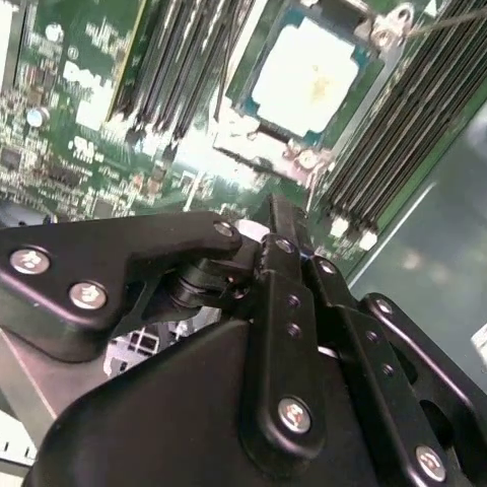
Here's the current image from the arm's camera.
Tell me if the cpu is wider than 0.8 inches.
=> yes
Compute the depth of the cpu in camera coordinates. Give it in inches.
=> roughly 7.9 inches
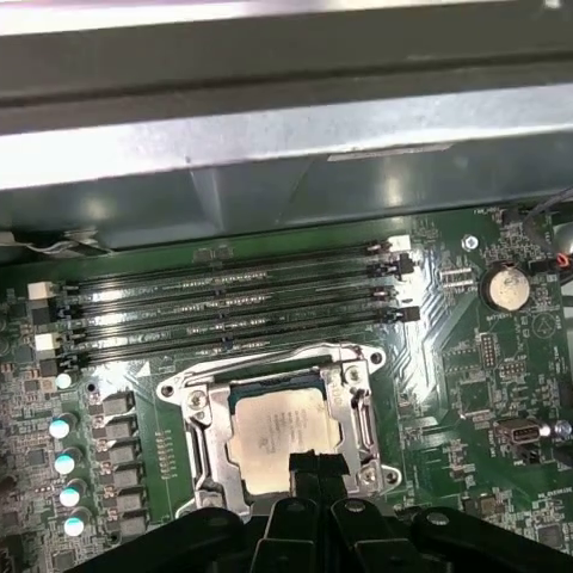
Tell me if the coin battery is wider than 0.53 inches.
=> yes
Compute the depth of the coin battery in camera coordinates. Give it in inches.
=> roughly 8.7 inches
